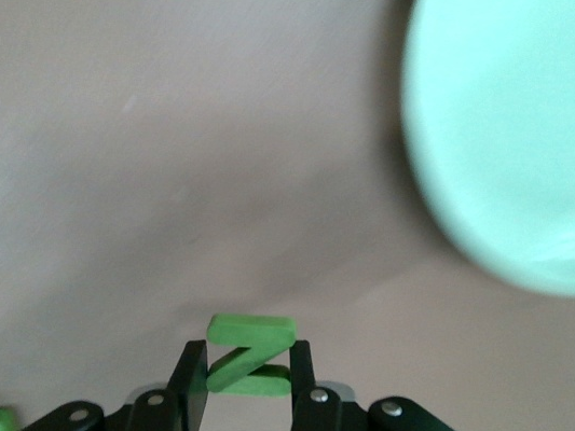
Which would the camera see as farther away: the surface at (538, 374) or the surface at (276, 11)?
the surface at (538, 374)
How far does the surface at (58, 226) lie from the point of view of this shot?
177mm
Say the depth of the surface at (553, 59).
181mm
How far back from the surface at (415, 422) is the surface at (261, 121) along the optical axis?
71mm
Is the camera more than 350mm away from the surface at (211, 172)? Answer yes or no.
no
